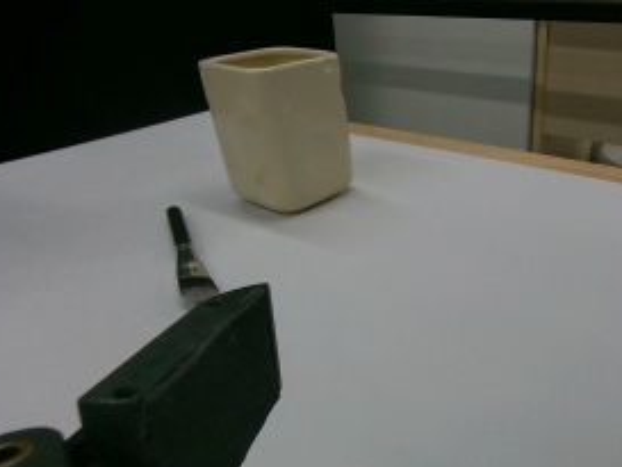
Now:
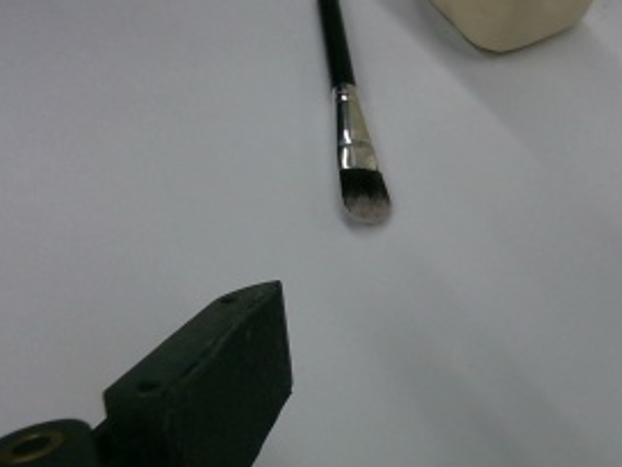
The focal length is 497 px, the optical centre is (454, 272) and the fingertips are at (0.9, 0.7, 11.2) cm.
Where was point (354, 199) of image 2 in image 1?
[188, 290]
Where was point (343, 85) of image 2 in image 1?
[183, 243]
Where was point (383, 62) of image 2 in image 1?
[214, 234]
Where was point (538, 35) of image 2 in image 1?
[320, 194]
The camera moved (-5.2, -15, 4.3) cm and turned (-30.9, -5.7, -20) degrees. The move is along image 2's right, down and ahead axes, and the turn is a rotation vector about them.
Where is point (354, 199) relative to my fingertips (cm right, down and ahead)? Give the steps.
Same point in image 1: (188, 290)
Lens distortion: small
Corrected for the turn = (188, 290) rotated by (30.9, 5.7, 20) degrees = (267, -94)
Parallax in y = -94 - 199 = -293 px
Pixels from centre = -94 - 272 = -366 px
Depth = (focal length · move down - pixels from centre · move ahead) / parallax = (497 · (-15) - (-366) · 4.3) / (-293) = (-7455 - (-1573.8)) / (-293) = -5881.2 / (-293) = 20.1 cm
Right of the camera = (x - centre x) · depth / focal length = (354 - 454) · 20.1 / 497 = -4.0 cm
Down from the camera = (y - centre y) · depth / focal length = (199 - 272) · 20.1 / 497 = -3.0 cm
From the fingertips = (right, down, depth) - fingertips = (-4.0, -3.0, 20.1) - (0.9, 0.7, 11.2) = (-4.9, -3.7, 8.9) cm
Between the fingers? no
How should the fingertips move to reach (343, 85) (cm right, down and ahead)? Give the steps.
Same point in image 1: (183, 243)
Lens distortion: small
Corrected for the turn = (183, 243) rotated by (30.9, 5.7, 20) degrees = (268, -164)
Parallax in y = -164 - 85 = -249 px
Pixels from centre = -164 - 272 = -436 px
Depth = (focal length · move down - pixels from centre · move ahead) / parallax = (497 · (-15) - (-436) · 4.3) / (-249) = (-7455 - (-1874.8)) / (-249) = -5580.2 / (-249) = 22.4 cm
Right of the camera = (x - centre x) · depth / focal length = (343 - 454) · 22.4 / 497 = -5.0 cm
Down from the camera = (y - centre y) · depth / focal length = (85 - 272) · 22.4 / 497 = -8.4 cm
From the fingertips = (right, down, depth) - fingertips = (-5.0, -8.4, 22.4) - (0.9, 0.7, 11.2) = (-5.9, -9.1, 11.2) cm
Between the fingers? no
